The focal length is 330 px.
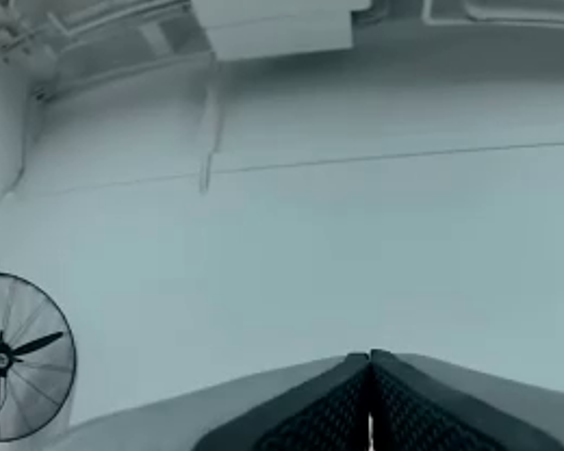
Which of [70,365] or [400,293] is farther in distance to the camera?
[70,365]

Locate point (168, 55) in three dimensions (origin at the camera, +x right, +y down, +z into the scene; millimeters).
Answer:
(-868, -1204, 2204)

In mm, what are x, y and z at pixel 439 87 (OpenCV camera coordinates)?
(918, -824, 1689)

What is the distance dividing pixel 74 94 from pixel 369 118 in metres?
2.367

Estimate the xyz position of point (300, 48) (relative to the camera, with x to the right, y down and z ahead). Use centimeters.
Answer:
(7.8, -103.7, 177.0)

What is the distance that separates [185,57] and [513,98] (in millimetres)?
2192

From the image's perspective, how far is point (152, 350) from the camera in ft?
4.903

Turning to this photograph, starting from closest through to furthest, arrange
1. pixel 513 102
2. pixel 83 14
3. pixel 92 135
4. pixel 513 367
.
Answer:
pixel 513 367, pixel 513 102, pixel 83 14, pixel 92 135

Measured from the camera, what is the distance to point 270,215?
1612 mm

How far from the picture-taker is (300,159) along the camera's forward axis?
1.699 meters

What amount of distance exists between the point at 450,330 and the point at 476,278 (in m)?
0.254

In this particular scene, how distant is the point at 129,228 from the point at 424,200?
155.8 cm

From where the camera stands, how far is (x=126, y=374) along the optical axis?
148.1 cm

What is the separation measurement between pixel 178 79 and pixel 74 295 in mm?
1562

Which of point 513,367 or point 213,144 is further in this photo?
point 213,144

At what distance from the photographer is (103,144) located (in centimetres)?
215.8

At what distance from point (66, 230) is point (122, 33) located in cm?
137.7

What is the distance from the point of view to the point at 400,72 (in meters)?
1.810

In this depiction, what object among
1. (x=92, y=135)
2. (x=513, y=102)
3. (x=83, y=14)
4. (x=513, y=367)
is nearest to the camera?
(x=513, y=367)

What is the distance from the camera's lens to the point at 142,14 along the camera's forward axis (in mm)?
1866

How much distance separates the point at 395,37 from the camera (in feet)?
6.400

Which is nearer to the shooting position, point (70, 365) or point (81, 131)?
point (70, 365)

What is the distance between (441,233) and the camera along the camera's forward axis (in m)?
1.350
